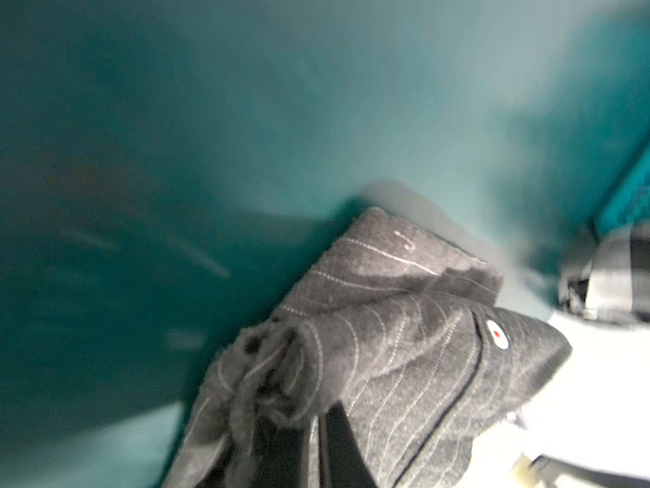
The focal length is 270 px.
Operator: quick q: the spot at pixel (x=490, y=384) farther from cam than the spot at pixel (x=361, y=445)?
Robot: yes
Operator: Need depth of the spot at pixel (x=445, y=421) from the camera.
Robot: around 15.8 cm
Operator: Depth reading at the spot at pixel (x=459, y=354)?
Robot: around 14.8 cm
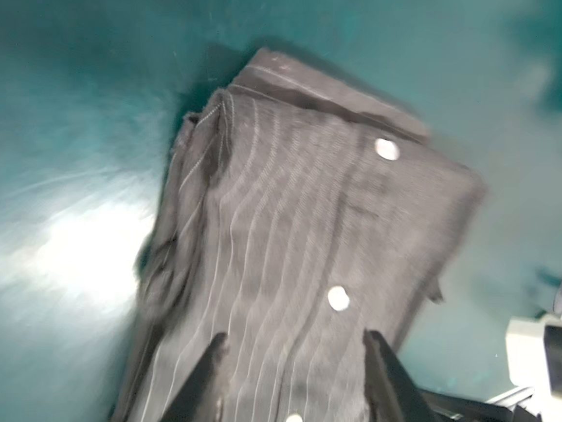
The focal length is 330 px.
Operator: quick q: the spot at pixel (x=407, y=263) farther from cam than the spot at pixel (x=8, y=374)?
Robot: yes
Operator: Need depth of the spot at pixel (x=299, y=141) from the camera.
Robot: around 17.1 cm
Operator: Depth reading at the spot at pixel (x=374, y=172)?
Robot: around 19.7 cm
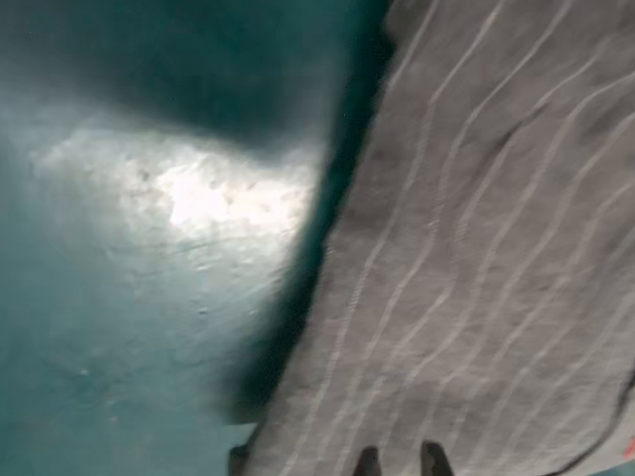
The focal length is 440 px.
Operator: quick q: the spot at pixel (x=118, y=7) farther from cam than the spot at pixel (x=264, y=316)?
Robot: no
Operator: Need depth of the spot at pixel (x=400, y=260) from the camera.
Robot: around 11.6 cm
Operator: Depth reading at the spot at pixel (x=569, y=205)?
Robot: around 10.6 cm
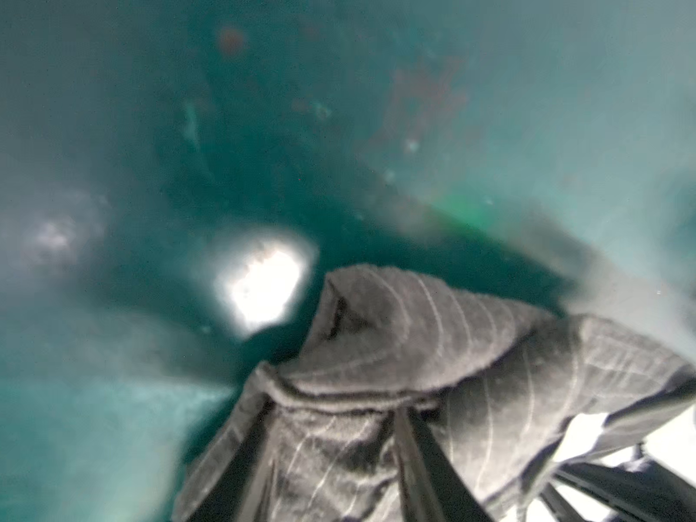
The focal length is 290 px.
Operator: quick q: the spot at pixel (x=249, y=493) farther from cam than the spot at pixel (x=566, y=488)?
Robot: no
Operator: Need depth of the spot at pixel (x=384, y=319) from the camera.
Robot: around 7.0 cm
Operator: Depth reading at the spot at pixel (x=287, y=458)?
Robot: around 8.3 cm
